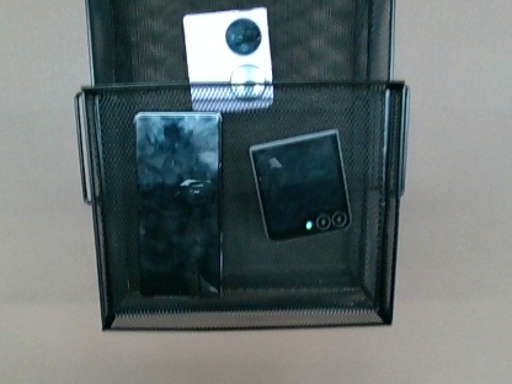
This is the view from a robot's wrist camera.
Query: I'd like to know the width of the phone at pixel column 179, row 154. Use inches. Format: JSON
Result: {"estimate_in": 2.9}
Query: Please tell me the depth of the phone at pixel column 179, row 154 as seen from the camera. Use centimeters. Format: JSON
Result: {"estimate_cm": 41.8}
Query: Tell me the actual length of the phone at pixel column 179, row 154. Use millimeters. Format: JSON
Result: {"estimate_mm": 169}
